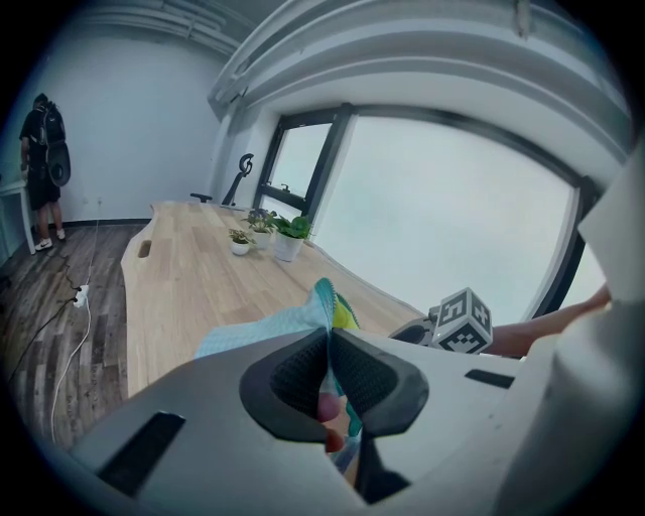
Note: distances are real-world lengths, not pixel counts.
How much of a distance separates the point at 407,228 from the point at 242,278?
0.898 m

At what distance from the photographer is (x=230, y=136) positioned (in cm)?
157.8

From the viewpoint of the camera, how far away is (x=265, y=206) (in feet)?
5.620

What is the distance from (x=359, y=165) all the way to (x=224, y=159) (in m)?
1.906

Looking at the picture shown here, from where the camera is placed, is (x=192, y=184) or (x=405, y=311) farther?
(x=192, y=184)

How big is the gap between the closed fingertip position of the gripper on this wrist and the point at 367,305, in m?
0.385

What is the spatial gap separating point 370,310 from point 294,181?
1.399 m

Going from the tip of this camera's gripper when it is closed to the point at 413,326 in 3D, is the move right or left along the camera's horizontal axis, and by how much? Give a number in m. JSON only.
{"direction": "right", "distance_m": 0.169}

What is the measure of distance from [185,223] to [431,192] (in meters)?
1.264

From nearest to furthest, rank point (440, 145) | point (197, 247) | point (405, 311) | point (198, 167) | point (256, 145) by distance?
point (197, 247) < point (405, 311) < point (440, 145) < point (256, 145) < point (198, 167)

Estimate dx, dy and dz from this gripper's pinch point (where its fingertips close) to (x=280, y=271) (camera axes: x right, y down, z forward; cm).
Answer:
(-14.9, -0.4, 35.8)

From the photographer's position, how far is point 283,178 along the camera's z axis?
1.516 meters

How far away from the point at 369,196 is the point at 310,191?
466 millimetres

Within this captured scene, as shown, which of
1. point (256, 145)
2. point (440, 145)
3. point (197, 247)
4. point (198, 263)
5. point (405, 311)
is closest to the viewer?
point (198, 263)

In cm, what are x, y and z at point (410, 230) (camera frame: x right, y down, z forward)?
(51.8, -15.6, 84.6)

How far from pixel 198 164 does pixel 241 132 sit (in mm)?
864

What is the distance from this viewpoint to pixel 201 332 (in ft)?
0.647

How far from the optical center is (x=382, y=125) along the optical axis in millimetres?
852

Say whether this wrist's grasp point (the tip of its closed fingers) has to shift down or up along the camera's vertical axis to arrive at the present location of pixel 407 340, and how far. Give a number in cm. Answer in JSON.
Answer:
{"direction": "down", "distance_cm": 11.9}

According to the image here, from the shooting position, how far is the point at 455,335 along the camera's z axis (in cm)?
15.9

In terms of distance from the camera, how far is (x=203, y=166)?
1.721 metres

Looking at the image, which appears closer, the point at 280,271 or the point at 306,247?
the point at 280,271

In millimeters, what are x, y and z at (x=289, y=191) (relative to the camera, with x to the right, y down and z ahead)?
(-360, -651, 1456)

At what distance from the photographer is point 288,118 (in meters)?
1.327

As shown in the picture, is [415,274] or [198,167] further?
[198,167]

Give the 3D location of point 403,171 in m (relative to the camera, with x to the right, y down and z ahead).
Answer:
(0.494, -0.532, 0.826)

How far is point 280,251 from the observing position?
523 mm
